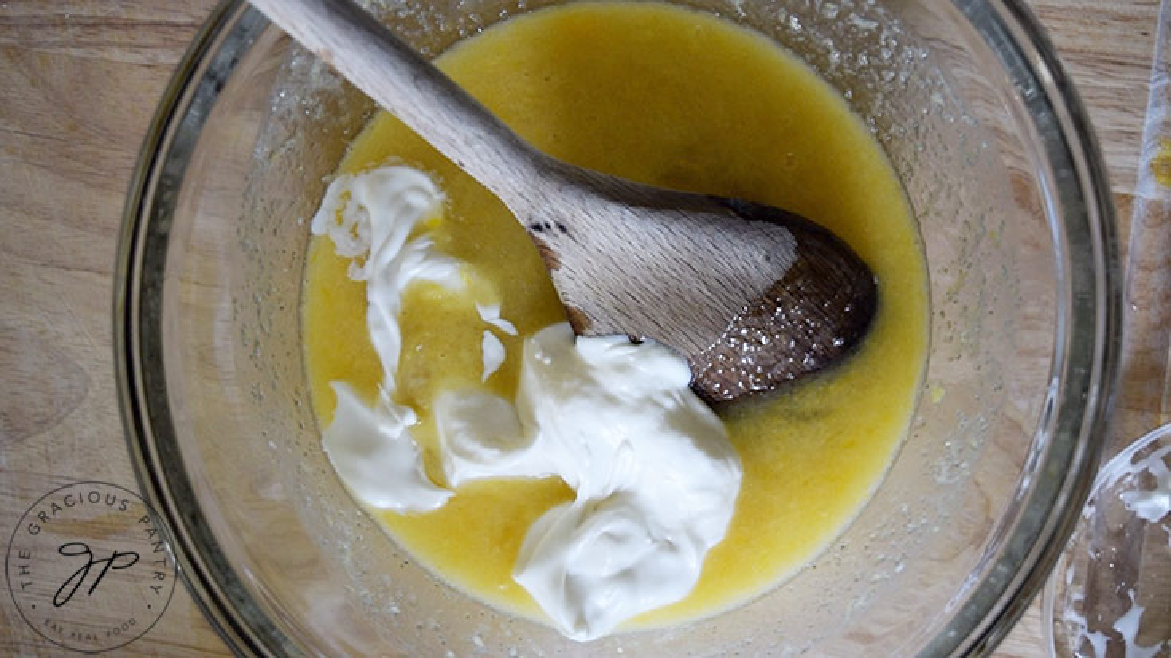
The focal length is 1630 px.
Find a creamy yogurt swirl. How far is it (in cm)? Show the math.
Location: (536, 434)
Edges: (313, 227), (698, 577)
Size in the image = sqrt((698 - 313)^2 + (577 - 227)^2) = 520 px
Real size ≈ 13.0 cm
Distance from the camera = focal length * real size / size in the image = 1630 * 13.0 / 520 = 40.8 cm
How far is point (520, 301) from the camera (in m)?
0.425
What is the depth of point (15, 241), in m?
0.432
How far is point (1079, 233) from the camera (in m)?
0.386
